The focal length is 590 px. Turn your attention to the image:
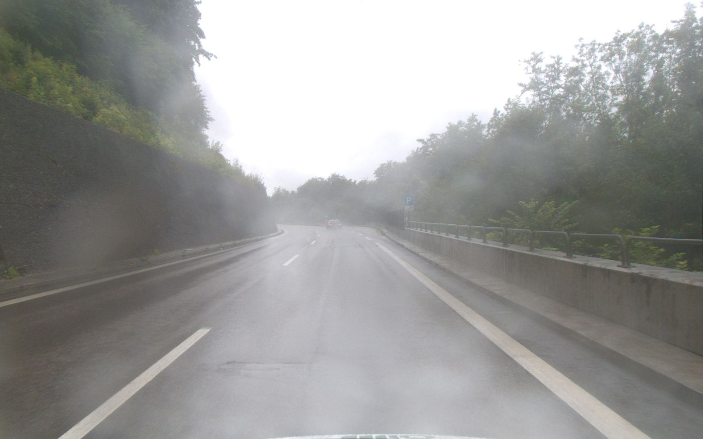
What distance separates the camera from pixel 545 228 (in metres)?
21.7

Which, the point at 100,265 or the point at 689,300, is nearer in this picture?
the point at 689,300

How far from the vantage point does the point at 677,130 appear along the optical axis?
20205 millimetres

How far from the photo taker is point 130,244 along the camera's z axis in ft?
68.6

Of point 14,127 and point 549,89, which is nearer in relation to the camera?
point 14,127

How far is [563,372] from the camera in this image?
591cm

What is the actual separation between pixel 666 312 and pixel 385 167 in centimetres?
3236

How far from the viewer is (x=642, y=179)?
2116 centimetres

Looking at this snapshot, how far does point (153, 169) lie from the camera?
2693cm

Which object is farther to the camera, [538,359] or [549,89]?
[549,89]

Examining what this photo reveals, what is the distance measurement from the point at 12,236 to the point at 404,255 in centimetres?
2730

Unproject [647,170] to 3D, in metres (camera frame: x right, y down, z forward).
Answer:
(10.26, -1.53, 20.86)

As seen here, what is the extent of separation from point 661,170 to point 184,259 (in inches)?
724

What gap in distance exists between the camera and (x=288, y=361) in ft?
21.5

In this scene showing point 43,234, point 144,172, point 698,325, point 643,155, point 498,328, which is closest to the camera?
point 698,325

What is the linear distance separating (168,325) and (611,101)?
195ft

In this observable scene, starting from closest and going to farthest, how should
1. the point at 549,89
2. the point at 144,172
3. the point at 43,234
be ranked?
the point at 43,234 → the point at 144,172 → the point at 549,89

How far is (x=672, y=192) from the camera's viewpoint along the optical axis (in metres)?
18.6

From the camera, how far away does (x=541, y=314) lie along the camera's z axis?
8854 mm

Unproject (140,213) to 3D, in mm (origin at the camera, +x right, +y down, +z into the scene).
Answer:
(-8478, -83, 23056)

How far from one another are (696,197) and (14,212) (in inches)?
769

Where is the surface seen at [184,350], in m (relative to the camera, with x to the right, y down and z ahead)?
(-2.05, 1.52, 7.01)

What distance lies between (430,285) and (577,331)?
31077mm
